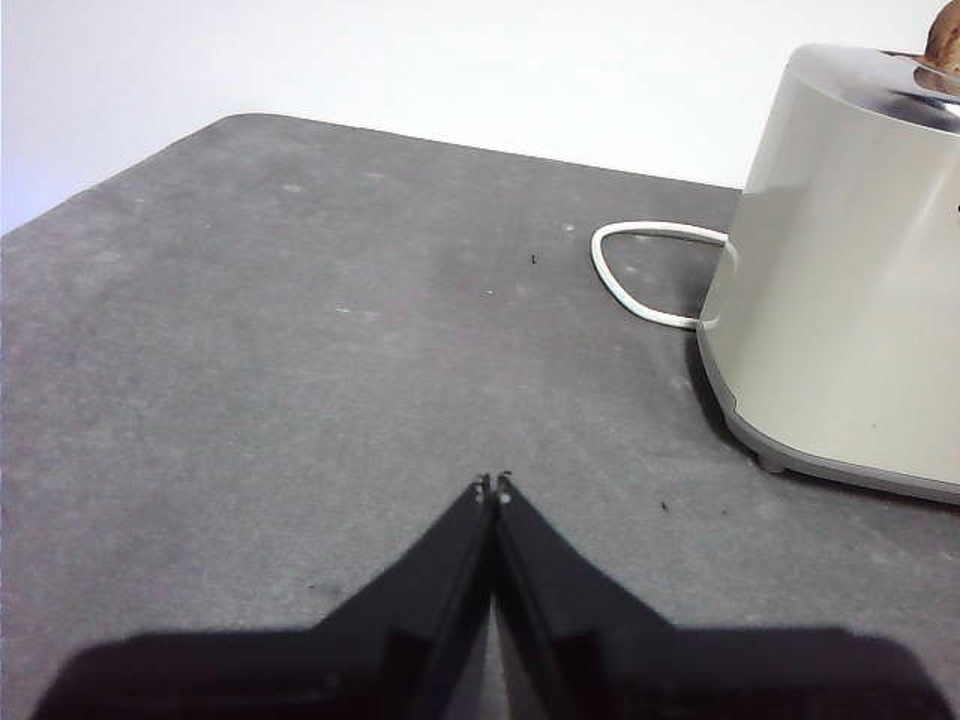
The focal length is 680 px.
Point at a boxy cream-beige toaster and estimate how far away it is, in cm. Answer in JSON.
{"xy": [828, 323], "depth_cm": 28.9}
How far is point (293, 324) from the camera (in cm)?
39.2
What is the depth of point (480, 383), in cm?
37.0
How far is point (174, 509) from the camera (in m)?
0.269
